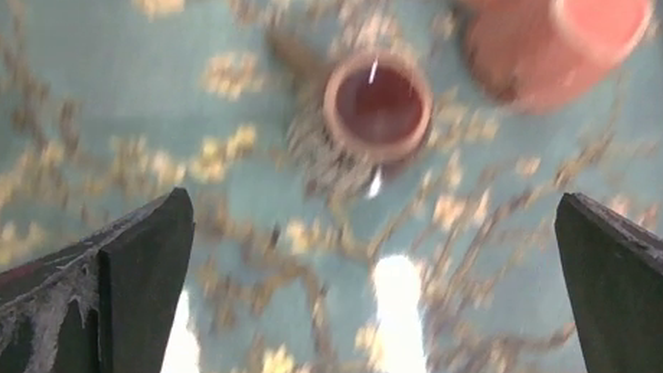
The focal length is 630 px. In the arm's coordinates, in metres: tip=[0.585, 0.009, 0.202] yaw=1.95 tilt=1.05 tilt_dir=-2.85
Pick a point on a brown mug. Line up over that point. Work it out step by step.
Brown mug: at (562, 18)
Where the gripper would land: (322, 218)
Offset right in the image ≈ 0.089 m
Offset up in the image ≈ 0.081 m
Image right, in the arm's axes = (cos(yaw), sin(yaw)) = (cos(1.95), sin(1.95)) = (-0.370, 0.929)
Image up, in the arm's axes = (-sin(yaw), cos(yaw)) = (-0.929, -0.370)
Move = offset right × image right + offset up × image up = 0.089 × (-0.370, 0.929) + 0.081 × (-0.929, -0.370) = (-0.108, 0.053) m
Goal = tip + move = (0.585, 0.009) + (-0.108, 0.053) = (0.477, 0.062) m
Distance to move = √((-0.108)² + 0.053²) = 0.120 m
Lined up to begin with (within 0.02 m)? 0.120 ≥ 0.02, so no
